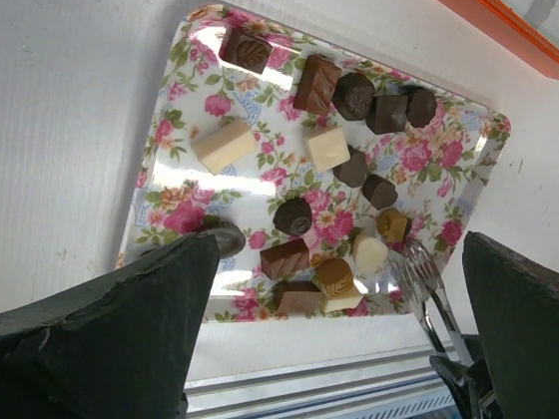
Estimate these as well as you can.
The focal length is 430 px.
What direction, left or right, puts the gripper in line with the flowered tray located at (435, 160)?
right
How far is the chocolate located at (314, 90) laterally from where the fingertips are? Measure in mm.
Looks like 16 mm left.
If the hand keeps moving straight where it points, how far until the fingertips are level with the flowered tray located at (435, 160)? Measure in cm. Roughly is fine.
18 cm more.
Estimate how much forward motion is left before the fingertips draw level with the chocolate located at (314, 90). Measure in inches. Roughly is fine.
Roughly 6 in.
